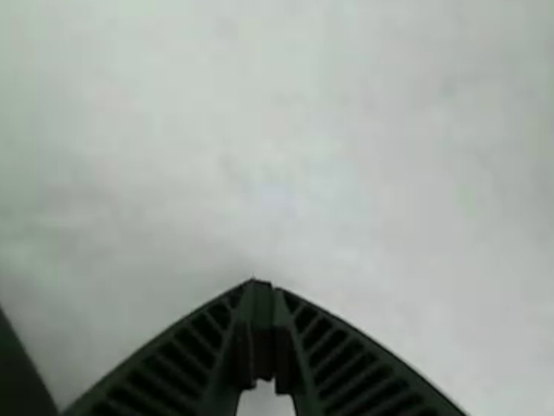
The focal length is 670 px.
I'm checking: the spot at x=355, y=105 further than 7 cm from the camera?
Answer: yes
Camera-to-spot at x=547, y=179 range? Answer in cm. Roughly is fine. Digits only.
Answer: 13
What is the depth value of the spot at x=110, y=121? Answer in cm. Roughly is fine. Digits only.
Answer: 14
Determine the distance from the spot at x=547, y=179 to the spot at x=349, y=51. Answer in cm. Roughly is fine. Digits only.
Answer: 5
